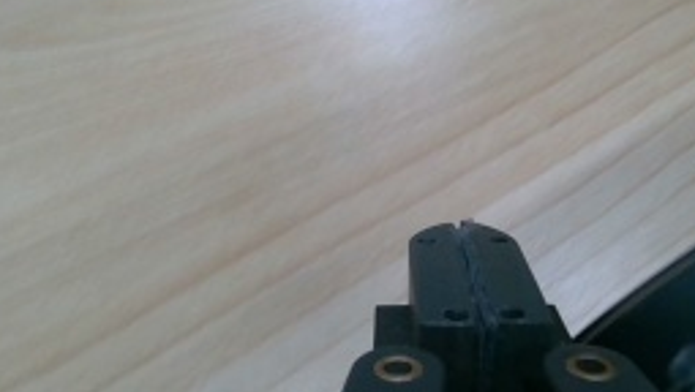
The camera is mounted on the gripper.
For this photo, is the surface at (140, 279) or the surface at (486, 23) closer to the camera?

The surface at (140, 279).

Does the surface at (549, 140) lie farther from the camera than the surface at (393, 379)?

Yes.

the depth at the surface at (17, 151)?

163 millimeters.

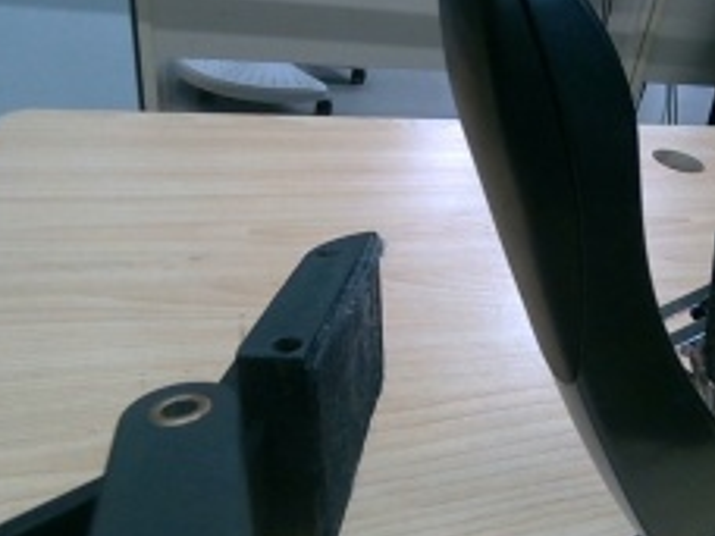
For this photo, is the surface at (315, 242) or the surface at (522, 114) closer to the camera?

The surface at (522, 114).

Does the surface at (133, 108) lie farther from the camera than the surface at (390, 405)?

Yes.

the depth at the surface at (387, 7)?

1513 millimeters.

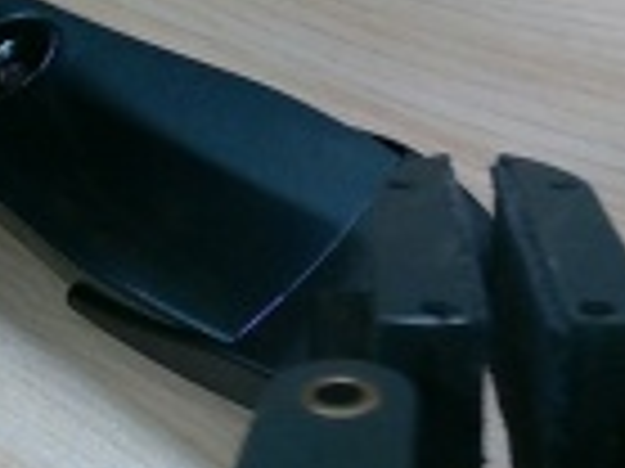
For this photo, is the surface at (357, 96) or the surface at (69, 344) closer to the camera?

The surface at (69, 344).

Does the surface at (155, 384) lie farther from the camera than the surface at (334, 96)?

No.

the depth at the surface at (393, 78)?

192 millimeters.

